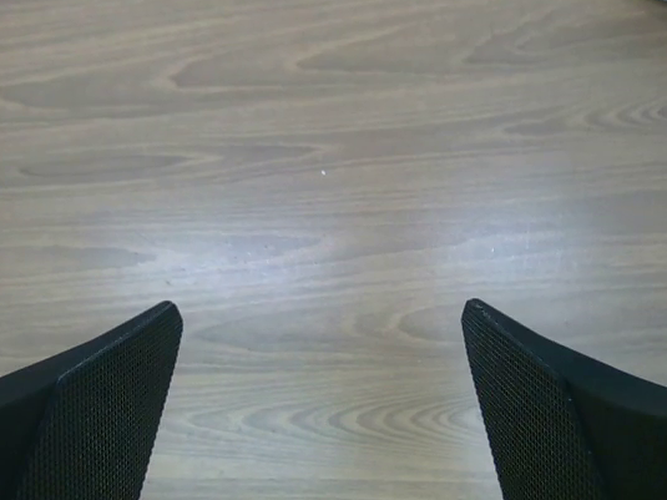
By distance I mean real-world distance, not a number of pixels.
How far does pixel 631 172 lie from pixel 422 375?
211mm

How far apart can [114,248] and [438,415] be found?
28.9 cm

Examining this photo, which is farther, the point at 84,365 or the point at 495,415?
the point at 495,415

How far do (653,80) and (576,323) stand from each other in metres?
0.187

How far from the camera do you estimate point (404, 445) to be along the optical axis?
1.165 feet

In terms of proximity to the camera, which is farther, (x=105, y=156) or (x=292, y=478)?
(x=105, y=156)

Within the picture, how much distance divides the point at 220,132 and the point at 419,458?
295mm

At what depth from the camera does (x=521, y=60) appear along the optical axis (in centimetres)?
36.8

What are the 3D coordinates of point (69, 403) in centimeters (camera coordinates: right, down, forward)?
(-4.9, 2.9, 9.1)

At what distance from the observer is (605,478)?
72mm

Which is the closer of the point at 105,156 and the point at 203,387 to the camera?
the point at 203,387

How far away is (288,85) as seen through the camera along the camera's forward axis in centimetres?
39.5

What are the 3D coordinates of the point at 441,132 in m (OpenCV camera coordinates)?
(0.083, -0.089, 0.372)

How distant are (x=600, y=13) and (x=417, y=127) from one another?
16.1 cm

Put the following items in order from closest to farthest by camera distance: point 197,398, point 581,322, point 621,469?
point 621,469, point 581,322, point 197,398

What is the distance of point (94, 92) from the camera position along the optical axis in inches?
16.60

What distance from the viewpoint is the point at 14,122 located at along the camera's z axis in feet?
1.415

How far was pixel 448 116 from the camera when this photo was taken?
373mm

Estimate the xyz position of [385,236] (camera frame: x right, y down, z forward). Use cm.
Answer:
(4.0, -1.0, 37.2)

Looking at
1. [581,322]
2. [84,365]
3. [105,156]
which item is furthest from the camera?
[105,156]

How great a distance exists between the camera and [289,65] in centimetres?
39.6

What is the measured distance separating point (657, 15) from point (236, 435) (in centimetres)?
44.7

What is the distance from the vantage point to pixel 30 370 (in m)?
0.095
